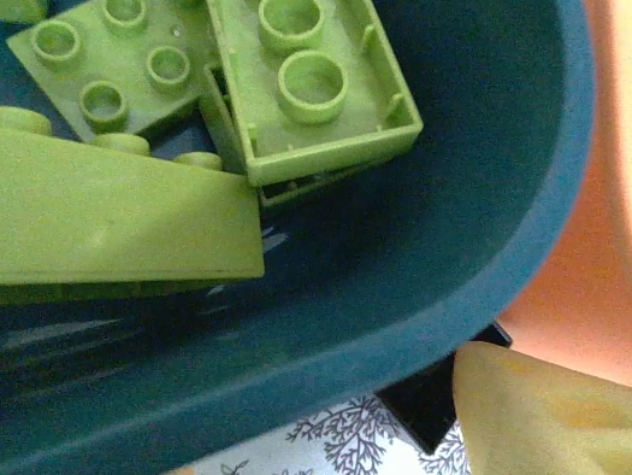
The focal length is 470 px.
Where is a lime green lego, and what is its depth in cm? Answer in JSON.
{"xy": [320, 100], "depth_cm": 8.8}
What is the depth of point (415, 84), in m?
0.10
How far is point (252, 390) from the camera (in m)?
0.05
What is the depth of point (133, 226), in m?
0.06
